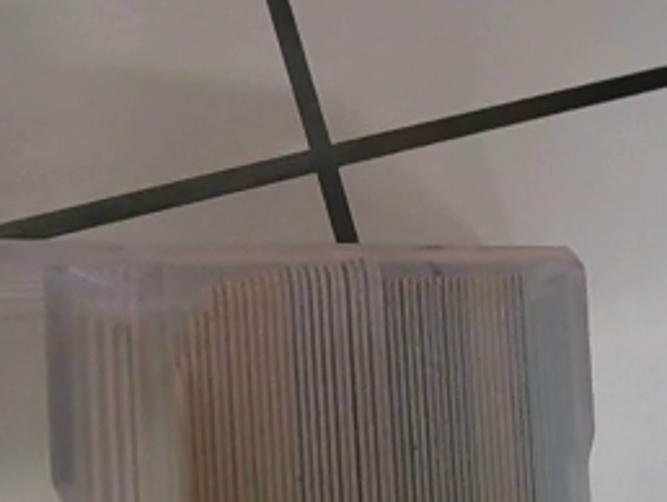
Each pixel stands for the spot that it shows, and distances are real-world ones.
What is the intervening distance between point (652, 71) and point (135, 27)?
9.6cm

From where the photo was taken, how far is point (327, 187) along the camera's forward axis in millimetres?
171

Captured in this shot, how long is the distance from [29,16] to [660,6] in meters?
0.115

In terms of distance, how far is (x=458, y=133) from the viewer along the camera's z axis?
180mm

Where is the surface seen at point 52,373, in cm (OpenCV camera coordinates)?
(-4.1, 1.8, 14.7)

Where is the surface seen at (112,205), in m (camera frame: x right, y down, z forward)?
(-0.035, -0.007, 0.160)

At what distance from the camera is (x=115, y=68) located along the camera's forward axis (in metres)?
0.163

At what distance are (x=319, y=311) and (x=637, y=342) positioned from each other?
0.330ft

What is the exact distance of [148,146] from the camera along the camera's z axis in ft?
0.534

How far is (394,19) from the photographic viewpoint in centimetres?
17.9

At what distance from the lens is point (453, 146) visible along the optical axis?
0.588ft

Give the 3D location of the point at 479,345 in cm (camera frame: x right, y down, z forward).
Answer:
(1.5, 1.0, 10.4)

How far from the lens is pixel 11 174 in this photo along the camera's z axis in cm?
15.6

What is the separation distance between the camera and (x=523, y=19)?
0.614 ft

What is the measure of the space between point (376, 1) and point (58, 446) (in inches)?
3.66

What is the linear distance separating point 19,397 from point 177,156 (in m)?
0.045

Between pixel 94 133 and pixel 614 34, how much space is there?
97mm

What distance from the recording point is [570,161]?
18.6 cm
